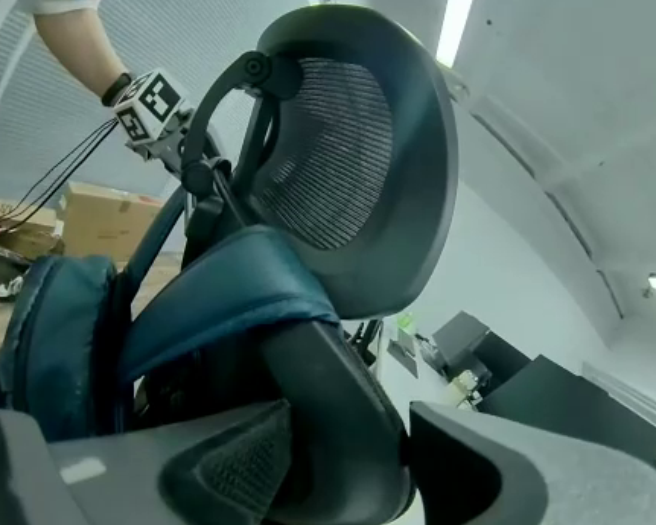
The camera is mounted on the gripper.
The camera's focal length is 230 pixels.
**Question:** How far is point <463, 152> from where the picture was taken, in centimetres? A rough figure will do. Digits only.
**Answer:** 234

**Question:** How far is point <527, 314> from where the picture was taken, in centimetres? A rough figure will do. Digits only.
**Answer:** 212

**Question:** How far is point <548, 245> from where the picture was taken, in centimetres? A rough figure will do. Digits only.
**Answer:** 211

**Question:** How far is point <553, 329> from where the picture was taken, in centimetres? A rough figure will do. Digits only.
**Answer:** 202

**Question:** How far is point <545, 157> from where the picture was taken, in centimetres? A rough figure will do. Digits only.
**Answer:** 192

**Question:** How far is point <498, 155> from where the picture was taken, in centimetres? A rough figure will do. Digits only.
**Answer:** 226

